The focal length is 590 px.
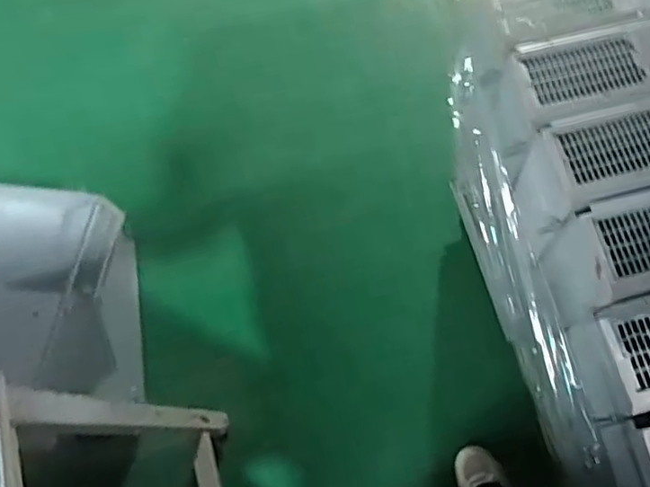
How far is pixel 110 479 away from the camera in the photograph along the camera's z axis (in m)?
1.410

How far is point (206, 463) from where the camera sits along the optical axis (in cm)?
122.6

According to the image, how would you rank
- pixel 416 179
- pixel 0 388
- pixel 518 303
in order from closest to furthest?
pixel 0 388, pixel 518 303, pixel 416 179

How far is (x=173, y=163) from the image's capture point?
1742 millimetres

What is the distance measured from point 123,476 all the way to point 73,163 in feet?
2.650

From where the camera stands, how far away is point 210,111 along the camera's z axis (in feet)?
5.749

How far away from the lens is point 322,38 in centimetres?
171.4

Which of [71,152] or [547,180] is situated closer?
[547,180]

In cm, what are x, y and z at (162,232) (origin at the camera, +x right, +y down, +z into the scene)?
(-41.9, -3.4, 170.7)

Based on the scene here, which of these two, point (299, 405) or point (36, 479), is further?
point (299, 405)

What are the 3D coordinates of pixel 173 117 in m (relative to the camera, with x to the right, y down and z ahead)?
(-0.406, -0.356, 1.750)

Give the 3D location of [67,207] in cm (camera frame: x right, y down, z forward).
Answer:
(-48.7, -7.5, 127.6)

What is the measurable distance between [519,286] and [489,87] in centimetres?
28.9

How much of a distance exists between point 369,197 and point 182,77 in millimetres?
620

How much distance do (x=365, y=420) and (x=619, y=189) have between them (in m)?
0.980

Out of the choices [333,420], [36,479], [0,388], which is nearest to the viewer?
[0,388]

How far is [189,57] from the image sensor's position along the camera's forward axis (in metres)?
1.751

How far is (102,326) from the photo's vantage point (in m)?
1.297

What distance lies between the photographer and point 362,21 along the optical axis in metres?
1.673

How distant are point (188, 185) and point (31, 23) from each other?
3.368 feet

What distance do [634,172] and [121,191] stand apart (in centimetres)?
138.7

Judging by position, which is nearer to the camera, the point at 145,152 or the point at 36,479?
the point at 36,479

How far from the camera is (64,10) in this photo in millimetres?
2325
